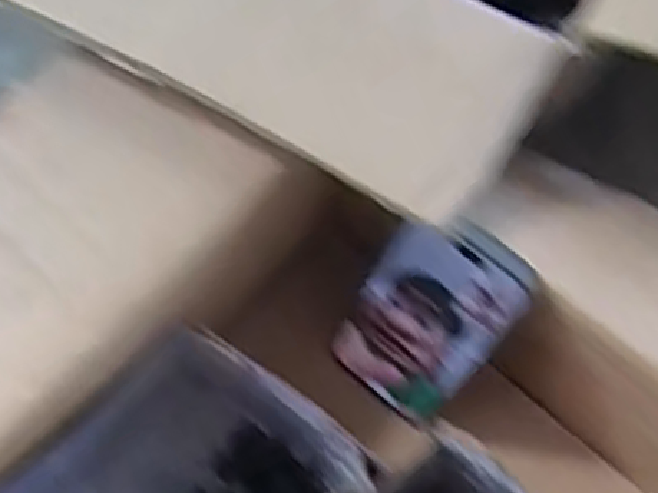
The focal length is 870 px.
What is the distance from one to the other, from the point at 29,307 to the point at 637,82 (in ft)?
1.24

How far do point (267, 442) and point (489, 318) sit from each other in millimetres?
153

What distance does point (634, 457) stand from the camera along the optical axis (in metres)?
0.47

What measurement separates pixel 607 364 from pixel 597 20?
18.2 cm

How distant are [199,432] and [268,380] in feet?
0.34

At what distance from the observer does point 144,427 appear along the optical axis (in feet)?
1.59

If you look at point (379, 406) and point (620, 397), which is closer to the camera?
point (620, 397)

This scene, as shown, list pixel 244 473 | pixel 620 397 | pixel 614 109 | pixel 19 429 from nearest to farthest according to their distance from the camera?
1. pixel 19 429
2. pixel 620 397
3. pixel 244 473
4. pixel 614 109

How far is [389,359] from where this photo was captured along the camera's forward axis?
49.1cm

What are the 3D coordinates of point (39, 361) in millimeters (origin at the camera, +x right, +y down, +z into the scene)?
(-133, 53, 396)

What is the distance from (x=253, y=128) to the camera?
0.43 m

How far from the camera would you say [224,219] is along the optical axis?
417 mm

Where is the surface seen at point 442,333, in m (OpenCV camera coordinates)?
(0.059, 0.046, 0.457)

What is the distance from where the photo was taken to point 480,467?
423 mm

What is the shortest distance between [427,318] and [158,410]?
16.3cm

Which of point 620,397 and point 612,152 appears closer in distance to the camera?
point 620,397

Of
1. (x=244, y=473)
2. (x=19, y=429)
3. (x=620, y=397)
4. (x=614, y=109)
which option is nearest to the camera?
(x=19, y=429)

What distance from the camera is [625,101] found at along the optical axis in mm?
546

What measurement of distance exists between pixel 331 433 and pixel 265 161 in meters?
0.14

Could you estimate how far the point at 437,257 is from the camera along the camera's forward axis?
426 millimetres

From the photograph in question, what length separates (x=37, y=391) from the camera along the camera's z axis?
15.53 inches

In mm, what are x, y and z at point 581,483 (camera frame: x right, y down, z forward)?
(150, 141, 521)

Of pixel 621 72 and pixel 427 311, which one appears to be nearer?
pixel 427 311
